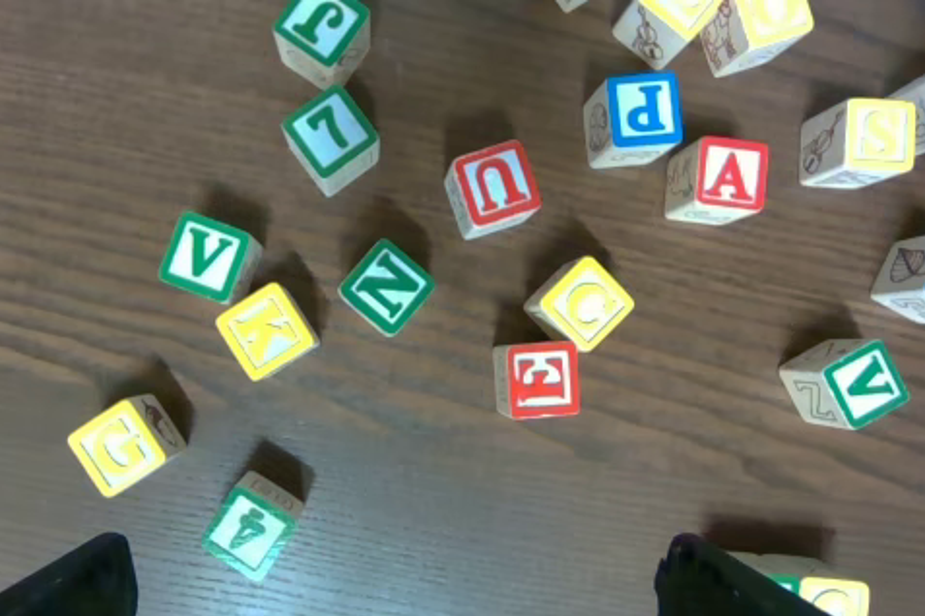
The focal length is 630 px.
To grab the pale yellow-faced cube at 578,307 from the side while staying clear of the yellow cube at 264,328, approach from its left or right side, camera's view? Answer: right
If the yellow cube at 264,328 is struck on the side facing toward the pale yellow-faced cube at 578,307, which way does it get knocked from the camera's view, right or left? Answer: left
